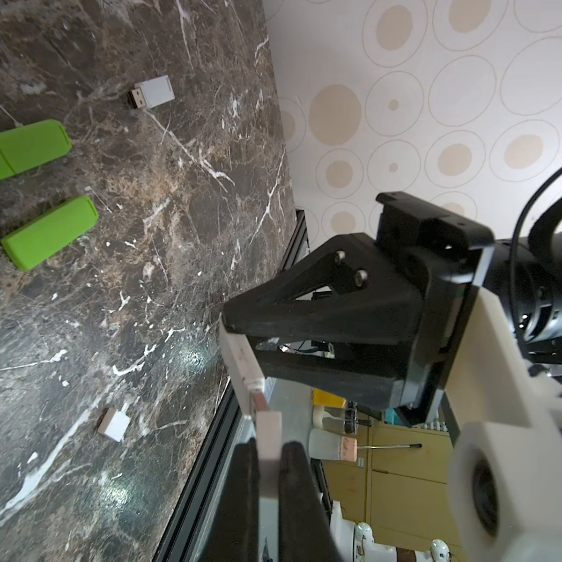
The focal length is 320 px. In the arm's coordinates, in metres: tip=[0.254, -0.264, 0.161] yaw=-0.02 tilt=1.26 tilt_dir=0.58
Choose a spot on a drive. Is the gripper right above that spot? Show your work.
Drive: pixel (241, 361)
Going straight down, the gripper lands at: (267, 459)
Error right in the image ≈ 0.025 m, after correcting for the viewing angle (in raw pixels, the point is left of the landing spot)
Error up in the image ≈ 0.022 m
Image right, in the arm's axes = (cos(yaw), sin(yaw)) = (cos(-0.02), sin(-0.02)) = (1.000, -0.020)
Image up, in the arm's axes = (-sin(yaw), cos(yaw)) = (0.020, 1.000)
Move = error right · image right + error up · image up = 0.025 · (1.000, -0.020) + 0.022 · (0.020, 1.000) = (0.025, 0.021) m
Target = tip + move = (0.254, -0.264) + (0.025, 0.021) = (0.279, -0.243) m
Distance to move = √(0.025² + 0.021²) = 0.033 m
Lined up (within 0.02 m)? 0.033 ≥ 0.02, so no
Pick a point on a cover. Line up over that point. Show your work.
Cover: pixel (269, 434)
Going straight down, the gripper lands at: (267, 459)
Error right in the image ≈ -0.002 m
Error up in the image ≈ 0.007 m
Image right, in the arm's axes = (cos(yaw), sin(yaw)) = (cos(-0.02), sin(-0.02)) = (1.000, -0.020)
Image up, in the arm's axes = (-sin(yaw), cos(yaw)) = (0.020, 1.000)
Move = error right · image right + error up · image up = -0.002 · (1.000, -0.020) + 0.007 · (0.020, 1.000) = (-0.002, 0.007) m
Target = tip + move = (0.254, -0.264) + (-0.002, 0.007) = (0.252, -0.257) m
Distance to move = √((-0.002)² + 0.007²) = 0.007 m
Lined up before the move (within 0.02 m)? 0.007 < 0.02, so yes
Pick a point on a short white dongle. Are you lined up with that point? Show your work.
Short white dongle: pixel (152, 92)
Going straight down, the gripper lands at: (267, 459)
Error right in the image ≈ 0.102 m, after correcting for the viewing angle (in raw pixels, the point is left of the landing spot)
Error up in the image ≈ 0.212 m
Image right, in the arm's axes = (cos(yaw), sin(yaw)) = (cos(-0.02), sin(-0.02)) = (1.000, -0.020)
Image up, in the arm's axes = (-sin(yaw), cos(yaw)) = (0.020, 1.000)
Move = error right · image right + error up · image up = 0.102 · (1.000, -0.020) + 0.212 · (0.020, 1.000) = (0.106, 0.210) m
Target = tip + move = (0.254, -0.264) + (0.106, 0.210) = (0.360, -0.054) m
Distance to move = √(0.106² + 0.210²) = 0.235 m
Lined up (within 0.02 m)? 0.235 ≥ 0.02, so no
